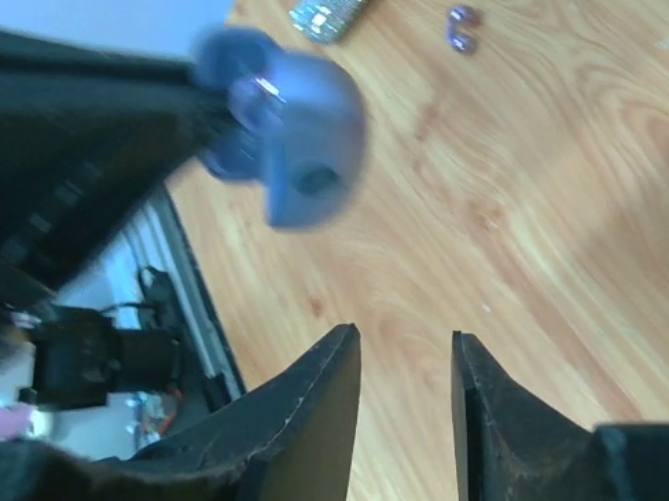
What is the depth value of the surface at x=382, y=328? Answer: ~0.415 meters
The surface at x=382, y=328 is how far from the surface at x=622, y=32? Answer: ~0.241 meters
Guess how far the surface at x=535, y=184 is from the lens. Answer: ~0.335 meters
